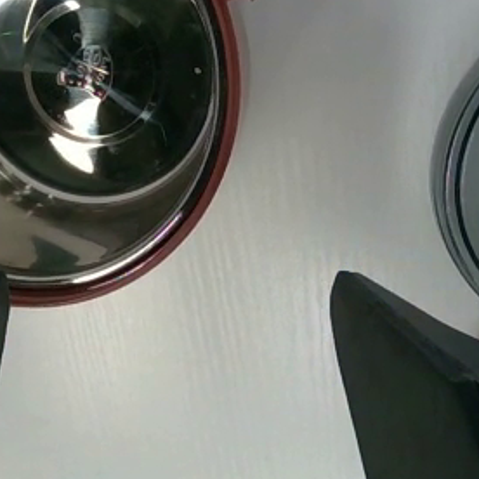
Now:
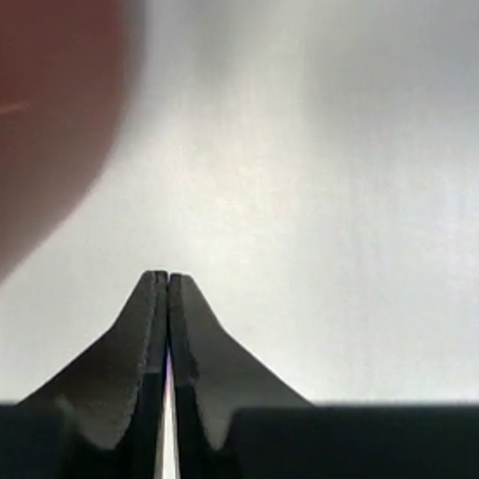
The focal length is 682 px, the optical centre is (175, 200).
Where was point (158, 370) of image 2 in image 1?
on the gripper
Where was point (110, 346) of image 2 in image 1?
on the gripper
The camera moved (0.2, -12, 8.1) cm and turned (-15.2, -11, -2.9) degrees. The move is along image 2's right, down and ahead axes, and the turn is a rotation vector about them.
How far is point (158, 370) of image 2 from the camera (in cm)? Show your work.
In image 1: it moves with the camera, so can't triangulate
Estimated depth ≈ 9.3 cm
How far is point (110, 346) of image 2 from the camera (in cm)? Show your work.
In image 1: it moves with the camera, so can't triangulate
Estimated depth ≈ 10.1 cm
